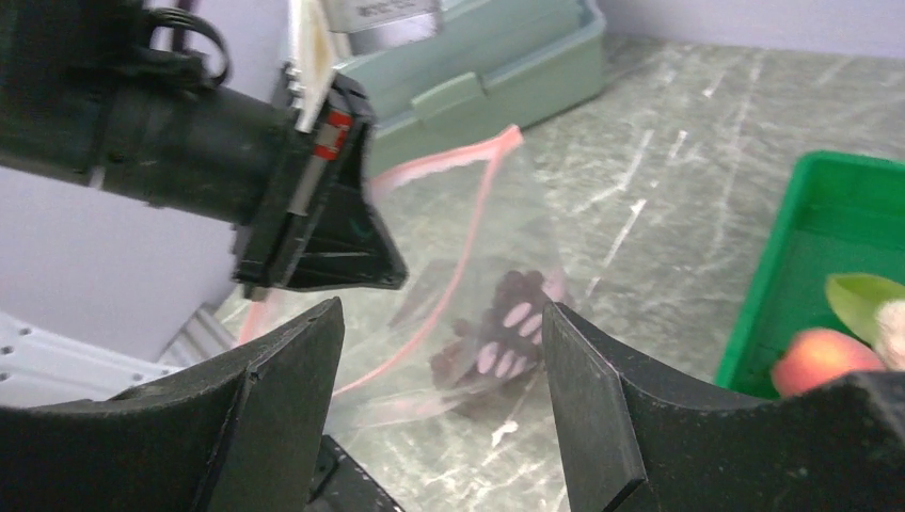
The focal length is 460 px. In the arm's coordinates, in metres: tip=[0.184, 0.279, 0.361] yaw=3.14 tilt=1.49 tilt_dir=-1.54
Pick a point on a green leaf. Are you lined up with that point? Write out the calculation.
Green leaf: at (859, 293)
Spot straight below the gripper: (610, 481)
Gap right in the picture: about 0.233 m
Gap up in the picture: about 0.124 m
Picture right, in the arm's axes = (cos(yaw), sin(yaw)) = (cos(3.14), sin(3.14)) = (-1.000, 0.002)
Picture up, in the arm's axes = (-sin(yaw), cos(yaw)) = (-0.002, -1.000)
Move = gap right * picture right + gap up * picture up = 0.233 * (-1.000, 0.002) + 0.124 * (-0.002, -1.000) = (-0.233, -0.124) m
Goal = tip + move = (0.184, 0.279) + (-0.233, -0.124) = (-0.049, 0.155) m
Length of the move = sqrt((-0.233)^2 + (-0.124)^2) = 0.264 m
Lined up (within 0.02 m)? 0.264 >= 0.02, so no
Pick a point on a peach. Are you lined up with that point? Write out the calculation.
Peach: at (815, 357)
Spot straight below the gripper: (610, 481)
Gap right in the picture: about 0.172 m
Gap up in the picture: about 0.063 m
Picture right, in the arm's axes = (cos(yaw), sin(yaw)) = (cos(3.14), sin(3.14)) = (-1.000, 0.002)
Picture up, in the arm's axes = (-sin(yaw), cos(yaw)) = (-0.002, -1.000)
Move = gap right * picture right + gap up * picture up = 0.172 * (-1.000, 0.002) + 0.063 * (-0.002, -1.000) = (-0.172, -0.063) m
Goal = tip + move = (0.184, 0.279) + (-0.172, -0.063) = (0.012, 0.216) m
Length of the move = sqrt((-0.172)^2 + (-0.063)^2) = 0.183 m
Lined up (within 0.02 m)? 0.183 >= 0.02, so no
